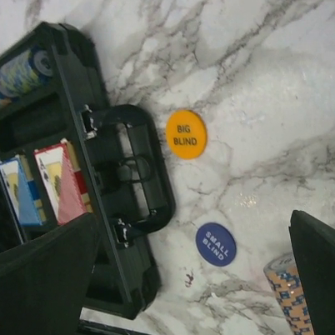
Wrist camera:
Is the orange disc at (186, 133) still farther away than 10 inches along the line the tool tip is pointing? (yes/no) No.
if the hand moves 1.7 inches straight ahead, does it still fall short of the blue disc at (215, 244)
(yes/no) Yes.
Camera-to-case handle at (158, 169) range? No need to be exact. 13 inches.
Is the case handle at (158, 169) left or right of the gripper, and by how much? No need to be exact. Left 2 inches.
